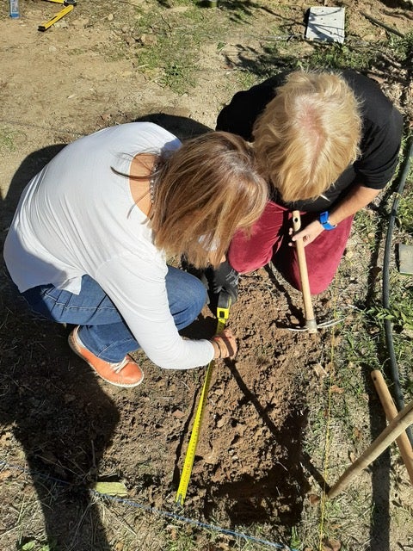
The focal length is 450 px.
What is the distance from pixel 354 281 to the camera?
321 centimetres

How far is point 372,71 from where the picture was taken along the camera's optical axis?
459 centimetres

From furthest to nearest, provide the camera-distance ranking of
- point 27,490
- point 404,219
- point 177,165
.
point 404,219 > point 27,490 > point 177,165

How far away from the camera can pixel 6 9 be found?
16.4ft

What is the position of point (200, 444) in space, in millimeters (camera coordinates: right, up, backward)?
(-36, -949, -2504)

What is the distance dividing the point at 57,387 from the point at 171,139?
1.60m

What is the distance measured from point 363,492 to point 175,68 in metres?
4.06

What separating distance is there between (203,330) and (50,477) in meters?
1.24

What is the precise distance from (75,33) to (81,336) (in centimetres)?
382

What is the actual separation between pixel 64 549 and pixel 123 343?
3.27 feet

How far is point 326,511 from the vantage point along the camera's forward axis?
7.41 ft

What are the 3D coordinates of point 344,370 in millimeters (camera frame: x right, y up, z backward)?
(855, -588, -2762)

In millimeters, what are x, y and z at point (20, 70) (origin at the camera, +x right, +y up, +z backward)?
(-1810, 1994, -4336)

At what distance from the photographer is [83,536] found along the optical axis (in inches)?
83.8

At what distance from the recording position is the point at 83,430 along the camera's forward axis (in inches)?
96.3

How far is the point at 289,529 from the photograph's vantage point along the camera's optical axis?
2203 mm

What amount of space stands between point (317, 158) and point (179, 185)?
2.24 ft

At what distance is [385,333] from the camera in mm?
2906

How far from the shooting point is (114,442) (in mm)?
2447

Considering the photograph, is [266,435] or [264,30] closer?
[266,435]

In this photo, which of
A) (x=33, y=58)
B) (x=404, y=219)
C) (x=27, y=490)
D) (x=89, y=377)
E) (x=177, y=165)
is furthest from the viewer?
(x=33, y=58)

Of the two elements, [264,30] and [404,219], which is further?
[264,30]

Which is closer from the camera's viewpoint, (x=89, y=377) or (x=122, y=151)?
(x=122, y=151)
